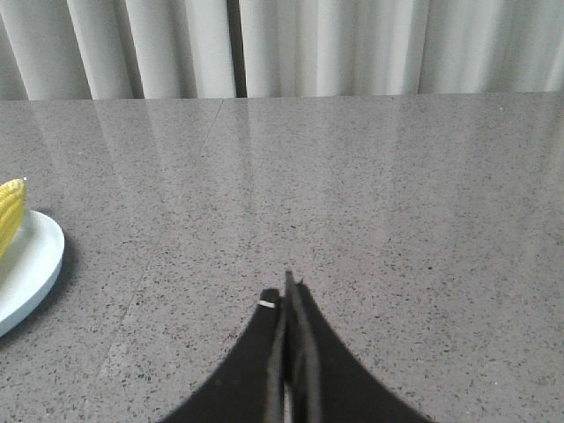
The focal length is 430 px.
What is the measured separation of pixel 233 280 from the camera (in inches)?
13.78

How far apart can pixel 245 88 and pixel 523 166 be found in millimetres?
438

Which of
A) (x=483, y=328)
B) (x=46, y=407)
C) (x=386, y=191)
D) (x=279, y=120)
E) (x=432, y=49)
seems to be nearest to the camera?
(x=46, y=407)

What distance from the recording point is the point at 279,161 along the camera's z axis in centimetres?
51.8

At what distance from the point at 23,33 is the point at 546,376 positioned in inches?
31.21

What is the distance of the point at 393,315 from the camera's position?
1.029 ft

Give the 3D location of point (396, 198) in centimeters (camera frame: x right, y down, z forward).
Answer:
(11.9, -0.3, 44.1)

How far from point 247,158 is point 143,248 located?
18.8 centimetres

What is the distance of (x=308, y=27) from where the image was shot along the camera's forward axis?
0.670 meters

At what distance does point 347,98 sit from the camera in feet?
2.259

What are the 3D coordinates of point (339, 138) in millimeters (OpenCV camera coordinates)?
(79, -82, 566)

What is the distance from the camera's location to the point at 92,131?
24.06 inches

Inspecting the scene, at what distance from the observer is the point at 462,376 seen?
10.70 inches

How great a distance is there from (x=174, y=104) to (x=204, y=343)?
47.8 cm

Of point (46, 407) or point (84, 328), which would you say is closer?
point (46, 407)

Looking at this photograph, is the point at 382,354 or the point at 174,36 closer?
the point at 382,354

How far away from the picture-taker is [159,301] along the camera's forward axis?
0.333m

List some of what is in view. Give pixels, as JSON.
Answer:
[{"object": "corn", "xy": [10, 212]}]
